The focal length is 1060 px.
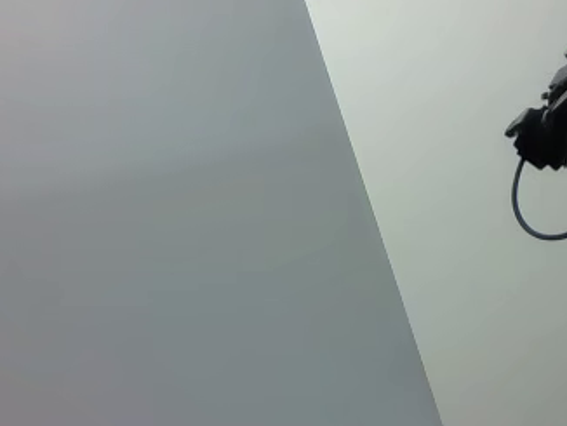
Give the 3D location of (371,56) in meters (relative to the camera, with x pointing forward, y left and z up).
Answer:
(3.221, -0.266, 0.475)

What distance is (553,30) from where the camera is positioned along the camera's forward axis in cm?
314.5

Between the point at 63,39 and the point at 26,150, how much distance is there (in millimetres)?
106

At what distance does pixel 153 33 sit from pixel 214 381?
310mm

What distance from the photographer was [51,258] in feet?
2.935

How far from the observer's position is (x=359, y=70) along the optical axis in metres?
3.211

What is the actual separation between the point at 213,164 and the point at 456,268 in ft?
6.964

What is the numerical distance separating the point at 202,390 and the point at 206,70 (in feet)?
0.905

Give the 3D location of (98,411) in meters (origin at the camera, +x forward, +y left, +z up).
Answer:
(0.862, 0.151, -0.162)

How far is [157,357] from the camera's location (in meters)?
0.868

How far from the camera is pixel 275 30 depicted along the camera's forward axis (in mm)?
925

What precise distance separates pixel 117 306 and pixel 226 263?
9.9 centimetres

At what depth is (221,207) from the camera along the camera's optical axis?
0.892 m

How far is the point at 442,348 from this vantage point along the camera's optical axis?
2.874 m

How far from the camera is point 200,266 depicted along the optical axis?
2.893 ft

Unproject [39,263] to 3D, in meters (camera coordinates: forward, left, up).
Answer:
(0.894, 0.207, -0.043)

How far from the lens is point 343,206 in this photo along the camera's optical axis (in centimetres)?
88.3

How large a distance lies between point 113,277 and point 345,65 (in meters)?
2.415
